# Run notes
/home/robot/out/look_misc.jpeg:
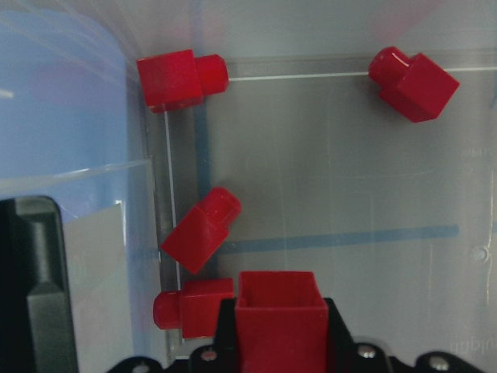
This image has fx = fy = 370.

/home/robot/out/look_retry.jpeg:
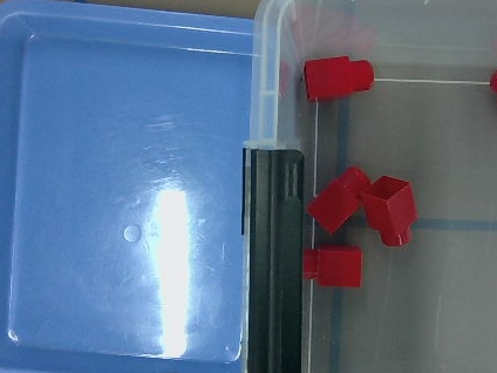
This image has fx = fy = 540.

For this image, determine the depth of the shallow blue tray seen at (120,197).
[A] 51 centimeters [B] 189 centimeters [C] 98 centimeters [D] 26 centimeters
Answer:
A
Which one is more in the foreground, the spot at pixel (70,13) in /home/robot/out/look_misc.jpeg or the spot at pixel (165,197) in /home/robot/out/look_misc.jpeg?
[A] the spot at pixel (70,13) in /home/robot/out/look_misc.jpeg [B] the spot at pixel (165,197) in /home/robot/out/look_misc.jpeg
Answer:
A
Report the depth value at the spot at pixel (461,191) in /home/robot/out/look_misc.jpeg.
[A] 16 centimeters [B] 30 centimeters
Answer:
B
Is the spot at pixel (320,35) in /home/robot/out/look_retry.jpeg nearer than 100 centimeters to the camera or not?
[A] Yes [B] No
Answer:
A
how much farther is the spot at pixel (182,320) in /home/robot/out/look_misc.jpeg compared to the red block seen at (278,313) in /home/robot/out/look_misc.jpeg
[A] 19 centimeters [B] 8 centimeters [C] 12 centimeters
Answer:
C
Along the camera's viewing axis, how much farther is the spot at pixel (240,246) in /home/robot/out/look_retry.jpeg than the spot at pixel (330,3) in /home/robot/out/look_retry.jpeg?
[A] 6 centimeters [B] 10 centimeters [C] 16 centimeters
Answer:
C
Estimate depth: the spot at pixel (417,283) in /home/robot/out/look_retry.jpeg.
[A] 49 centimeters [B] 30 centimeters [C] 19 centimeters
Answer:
A
